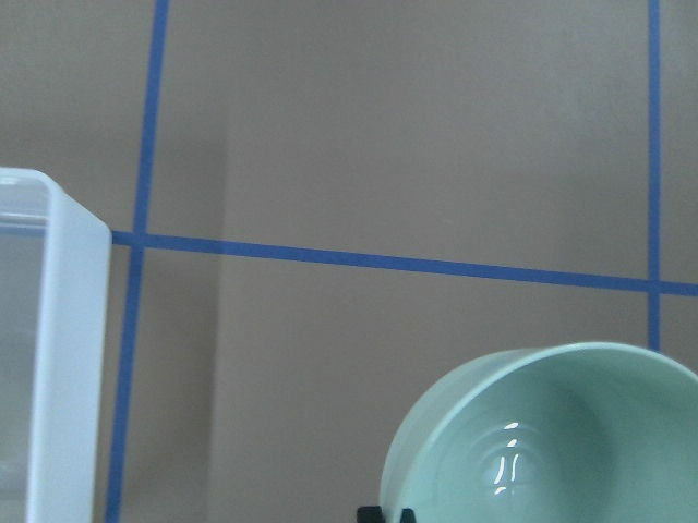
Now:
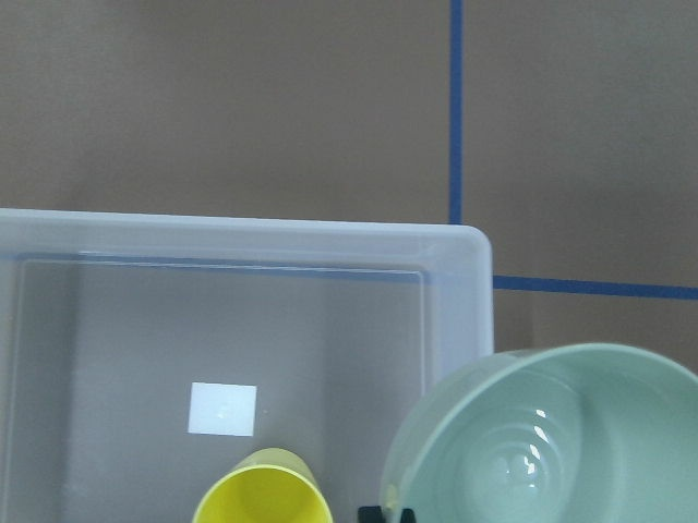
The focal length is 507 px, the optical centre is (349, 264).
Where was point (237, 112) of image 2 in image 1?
out of view
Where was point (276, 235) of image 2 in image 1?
out of view
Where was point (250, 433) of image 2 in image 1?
out of view
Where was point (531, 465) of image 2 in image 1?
out of view
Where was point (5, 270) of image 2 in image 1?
out of view
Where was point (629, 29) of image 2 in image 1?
out of view
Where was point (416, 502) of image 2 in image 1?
out of view
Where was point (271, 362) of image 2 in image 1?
out of view
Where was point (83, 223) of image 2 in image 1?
out of view
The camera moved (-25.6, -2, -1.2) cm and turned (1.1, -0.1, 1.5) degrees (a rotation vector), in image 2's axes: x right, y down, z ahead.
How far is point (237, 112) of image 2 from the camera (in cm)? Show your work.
Same point in image 1: out of view, so can't triangulate
Depth by eye ≈ 38.5 cm
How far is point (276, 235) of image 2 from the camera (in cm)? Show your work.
Same point in image 1: out of view, so can't triangulate
Depth by eye ≈ 29.6 cm
